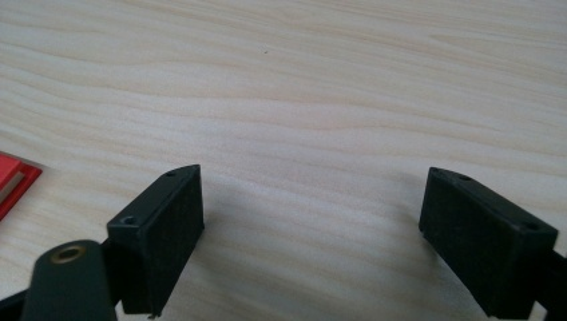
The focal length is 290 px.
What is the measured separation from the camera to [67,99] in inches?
5.16

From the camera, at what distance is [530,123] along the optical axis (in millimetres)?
125

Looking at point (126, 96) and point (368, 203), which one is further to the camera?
point (126, 96)

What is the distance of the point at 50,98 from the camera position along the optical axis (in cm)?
13.1

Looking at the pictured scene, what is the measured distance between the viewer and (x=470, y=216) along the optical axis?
0.071m

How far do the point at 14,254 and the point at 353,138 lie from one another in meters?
0.129

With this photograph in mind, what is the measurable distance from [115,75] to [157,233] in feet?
0.354

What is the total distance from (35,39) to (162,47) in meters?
0.068

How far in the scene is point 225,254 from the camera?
9.7 cm

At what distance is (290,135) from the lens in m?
0.121

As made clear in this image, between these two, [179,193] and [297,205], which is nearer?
[179,193]

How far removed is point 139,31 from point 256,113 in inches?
3.37

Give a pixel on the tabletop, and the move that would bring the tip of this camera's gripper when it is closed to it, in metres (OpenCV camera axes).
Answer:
(301, 86), offset (0.000, -0.043, 0.023)

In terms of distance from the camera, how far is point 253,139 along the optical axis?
0.120m

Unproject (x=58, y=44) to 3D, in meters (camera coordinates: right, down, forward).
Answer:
(-0.116, -0.060, 0.149)

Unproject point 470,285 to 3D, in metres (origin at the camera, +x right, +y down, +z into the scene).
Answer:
(0.047, 0.031, 0.072)

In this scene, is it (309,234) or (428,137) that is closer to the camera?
(309,234)

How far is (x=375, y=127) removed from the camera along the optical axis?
4.86 inches
